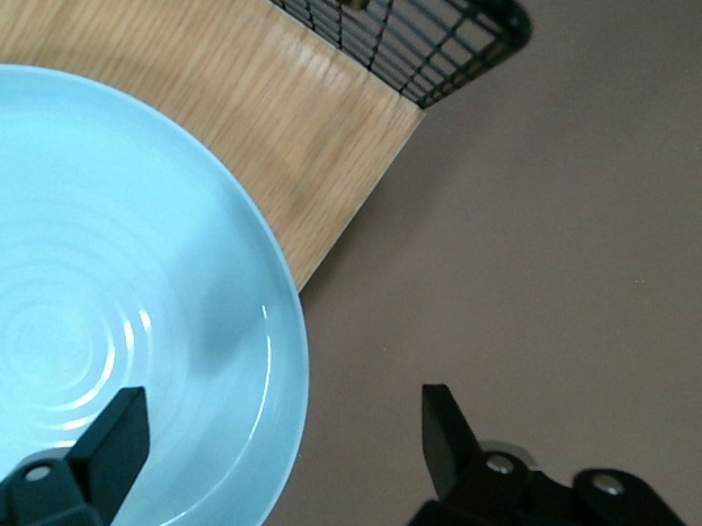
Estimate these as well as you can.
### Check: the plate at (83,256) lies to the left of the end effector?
Yes.

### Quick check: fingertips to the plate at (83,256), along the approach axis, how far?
1 cm.

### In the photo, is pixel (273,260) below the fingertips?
No.

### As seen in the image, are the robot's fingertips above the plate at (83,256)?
No.

